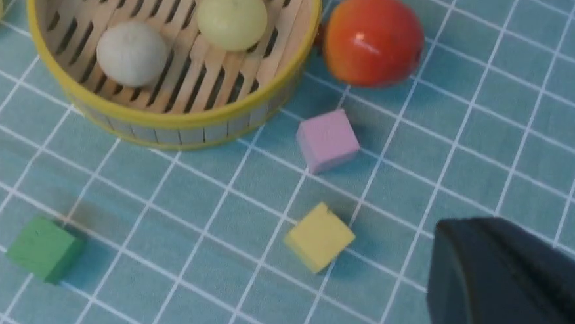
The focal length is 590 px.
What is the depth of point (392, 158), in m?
0.48
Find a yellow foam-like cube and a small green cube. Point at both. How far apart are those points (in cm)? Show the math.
Yellow foam-like cube: at (321, 236), depth ≈ 42.0 cm
Small green cube: at (44, 251), depth ≈ 41.5 cm
Gap in the image plane ≈ 19.3 cm
Depth gap = 42.0 - 41.5 = 0.5 cm
Distance = sqrt(gap in the image plane^2 + depth gap^2) = sqrt(19.3^2 + 0.5^2) = 19.3 cm
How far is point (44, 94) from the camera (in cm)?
49.4
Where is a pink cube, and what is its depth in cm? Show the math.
Pixel: (327, 140)
Edge pixels: (301, 150), (353, 131)
Span in pixels = sqrt((353 - 301)^2 + (150 - 131)^2) = 55 px
True span ≈ 4.2 cm
Distance = focal length * true span / span in pixels = 590 * 4.2 / 55 = 45.1 cm
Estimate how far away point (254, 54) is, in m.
0.48
